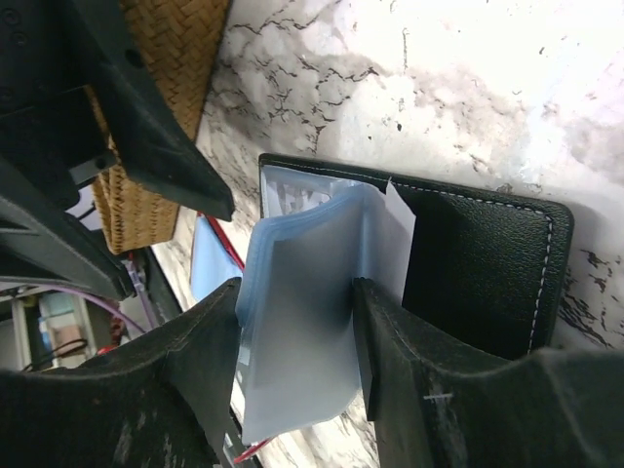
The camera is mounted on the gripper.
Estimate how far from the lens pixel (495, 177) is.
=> approx. 10.8 centimeters
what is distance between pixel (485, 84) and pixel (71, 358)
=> approx. 271.3 centimeters
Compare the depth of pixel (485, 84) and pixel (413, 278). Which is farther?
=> pixel (413, 278)
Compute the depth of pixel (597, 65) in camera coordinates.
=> approx. 8.3 centimeters
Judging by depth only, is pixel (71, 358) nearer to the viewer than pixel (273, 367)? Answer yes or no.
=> no
